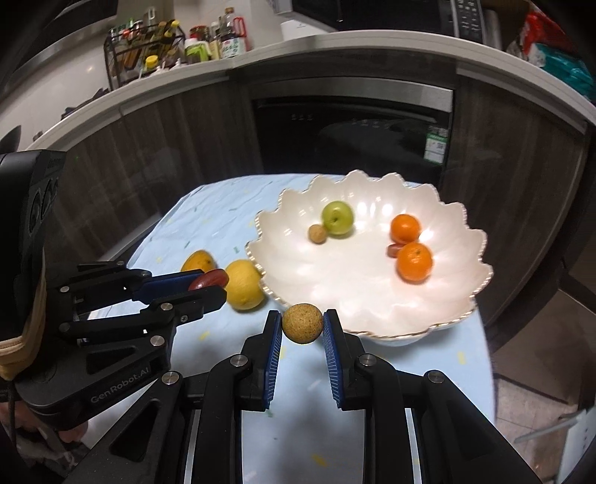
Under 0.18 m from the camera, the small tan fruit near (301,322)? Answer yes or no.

yes

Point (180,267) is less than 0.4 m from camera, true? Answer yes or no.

yes

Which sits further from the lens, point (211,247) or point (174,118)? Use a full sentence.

In terms of distance to the camera, between point (174,118) and point (211,247) the larger belongs to point (174,118).

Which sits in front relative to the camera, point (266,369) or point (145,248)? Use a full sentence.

Comparing how far point (266,369) and point (145,248) are from the camera, the nearer is point (266,369).

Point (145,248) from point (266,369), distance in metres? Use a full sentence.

Measured point to point, point (145,248) and point (266,369) are 0.402 m apart.

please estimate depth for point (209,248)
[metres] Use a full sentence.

By my estimate, point (209,248) is 0.352 m from the camera.

